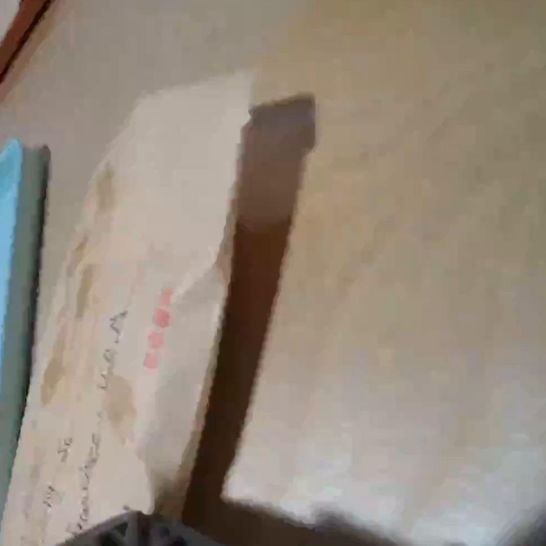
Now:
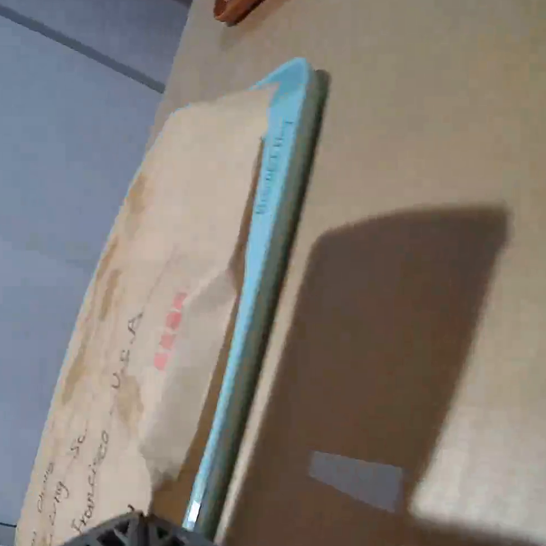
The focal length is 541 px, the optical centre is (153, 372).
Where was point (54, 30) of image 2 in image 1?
out of view
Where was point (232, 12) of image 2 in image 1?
out of view
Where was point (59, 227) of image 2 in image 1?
out of view
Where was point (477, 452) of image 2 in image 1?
out of view
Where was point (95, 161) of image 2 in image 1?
out of view
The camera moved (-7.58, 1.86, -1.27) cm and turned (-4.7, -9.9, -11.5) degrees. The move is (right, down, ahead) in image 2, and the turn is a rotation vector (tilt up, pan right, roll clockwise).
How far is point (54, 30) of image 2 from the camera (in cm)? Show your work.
Match in image 1: out of view, so can't triangulate
Estimated depth ≈ 155.5 cm
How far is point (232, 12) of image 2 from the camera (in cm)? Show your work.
Match in image 1: out of view, so can't triangulate
Estimated depth ≈ 40.6 cm
